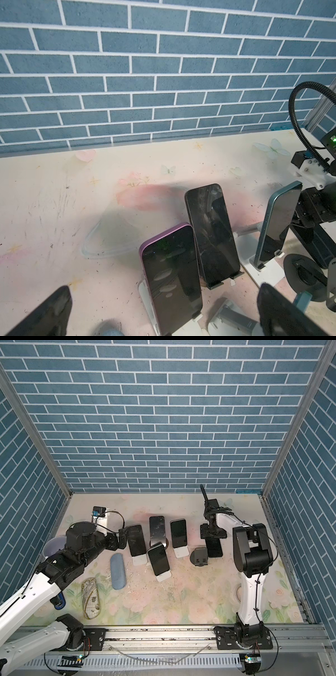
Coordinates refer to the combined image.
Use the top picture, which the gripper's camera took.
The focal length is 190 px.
Q: How far should I advance the hand so its fingertips are level with the teal phone located at (x=279, y=221) in centimetres? No need to be exact. Spell it out.
A: Eighteen centimetres
Q: Left of the end effector or right of it, where's the teal phone located at (x=279, y=221)?
A: Right
